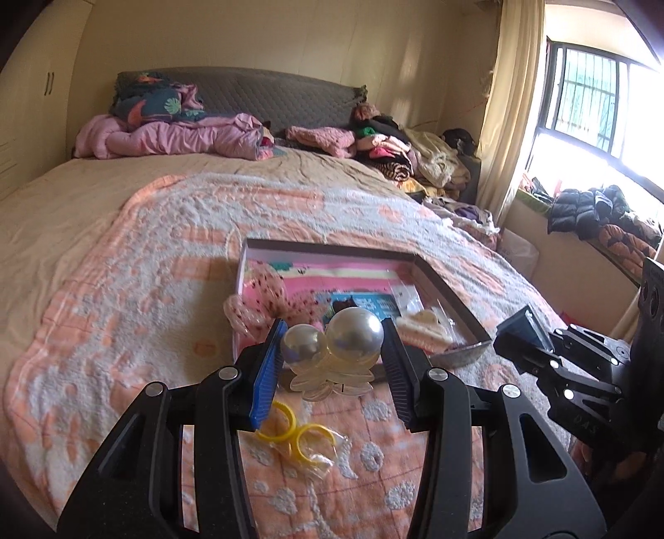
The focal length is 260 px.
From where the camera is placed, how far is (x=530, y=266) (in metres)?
1.360

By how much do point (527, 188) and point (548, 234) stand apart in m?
0.529

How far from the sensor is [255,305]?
0.235m

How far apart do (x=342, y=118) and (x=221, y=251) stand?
190.3 cm

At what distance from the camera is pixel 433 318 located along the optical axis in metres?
0.295

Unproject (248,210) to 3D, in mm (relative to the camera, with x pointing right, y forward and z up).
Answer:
(-185, 546, 119)

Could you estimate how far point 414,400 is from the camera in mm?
67

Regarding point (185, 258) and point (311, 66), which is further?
point (311, 66)

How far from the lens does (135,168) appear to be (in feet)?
2.446

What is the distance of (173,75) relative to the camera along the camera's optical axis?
1.314m

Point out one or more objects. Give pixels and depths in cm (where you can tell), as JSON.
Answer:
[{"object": "clear bag", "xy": [299, 435]}, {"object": "pink scrunchie", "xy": [266, 299], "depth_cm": 24.3}, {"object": "blue card", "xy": [369, 303]}, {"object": "open box", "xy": [452, 299], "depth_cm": 35.6}]

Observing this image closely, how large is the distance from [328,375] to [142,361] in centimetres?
20.7

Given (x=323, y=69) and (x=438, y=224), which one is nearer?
(x=438, y=224)

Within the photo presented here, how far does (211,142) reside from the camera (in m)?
1.068

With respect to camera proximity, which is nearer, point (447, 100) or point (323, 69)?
point (323, 69)

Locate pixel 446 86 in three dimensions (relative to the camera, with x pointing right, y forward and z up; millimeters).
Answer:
(1231, 2043, 1907)

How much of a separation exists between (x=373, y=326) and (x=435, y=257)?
49.6 cm

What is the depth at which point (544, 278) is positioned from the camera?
1.271 meters
